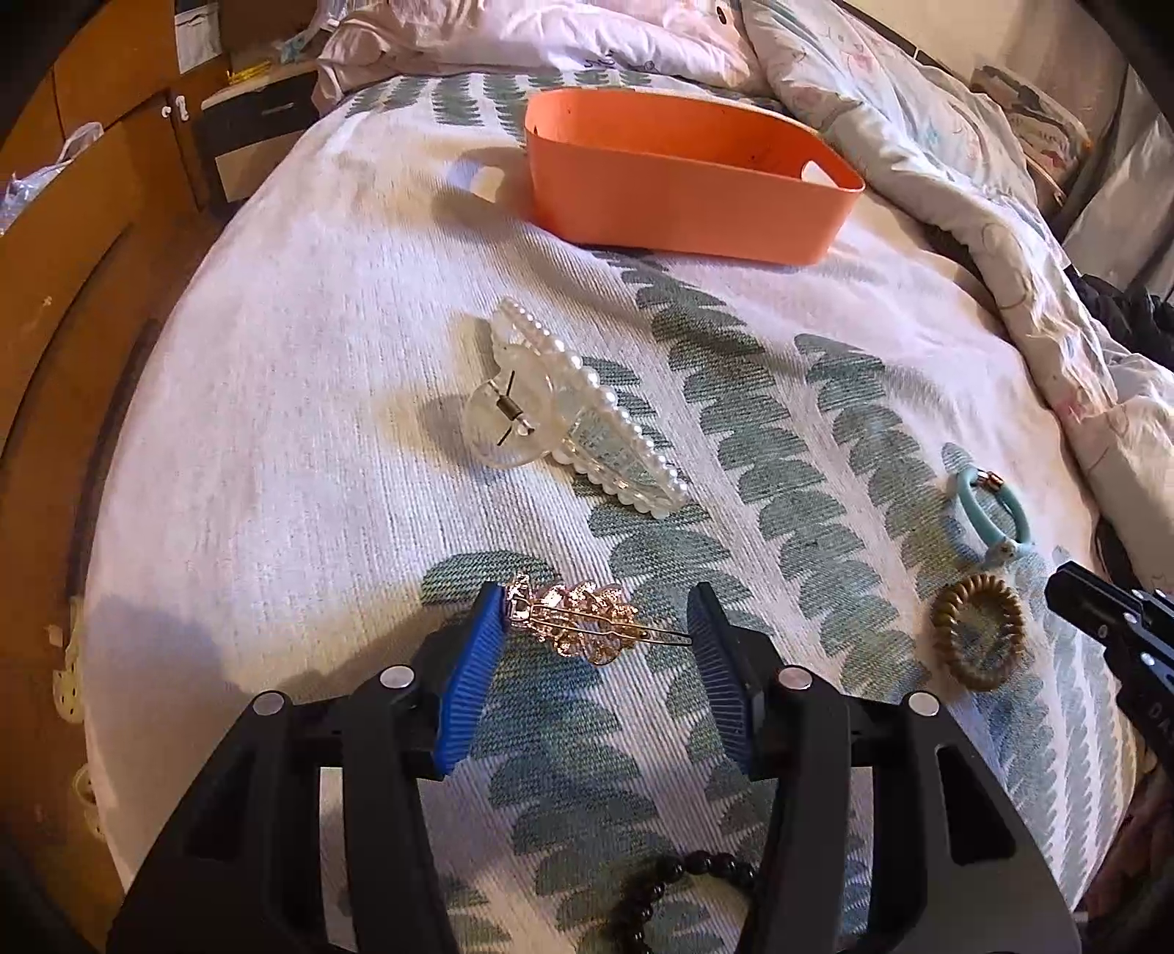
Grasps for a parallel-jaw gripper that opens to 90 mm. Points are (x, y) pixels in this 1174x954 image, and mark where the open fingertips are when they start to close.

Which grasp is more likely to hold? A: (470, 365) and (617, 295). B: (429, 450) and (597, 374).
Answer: B

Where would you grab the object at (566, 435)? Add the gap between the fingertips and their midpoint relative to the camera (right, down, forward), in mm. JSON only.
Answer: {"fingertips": [[434, 472], [610, 382]], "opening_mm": 77, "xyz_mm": [-21, -20, 160]}

